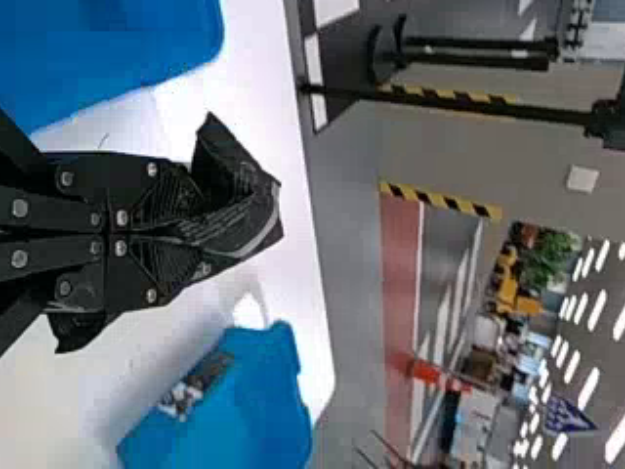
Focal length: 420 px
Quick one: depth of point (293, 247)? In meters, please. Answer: About 0.630 m.
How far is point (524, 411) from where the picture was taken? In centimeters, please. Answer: Somewhere near 827.3 cm.
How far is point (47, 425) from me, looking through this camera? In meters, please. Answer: Depth: 0.364 m.
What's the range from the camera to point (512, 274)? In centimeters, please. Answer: 929.0 cm or so.
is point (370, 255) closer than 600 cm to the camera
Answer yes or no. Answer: Yes.
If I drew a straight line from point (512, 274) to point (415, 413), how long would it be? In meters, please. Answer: Best guess: 4.922 m.
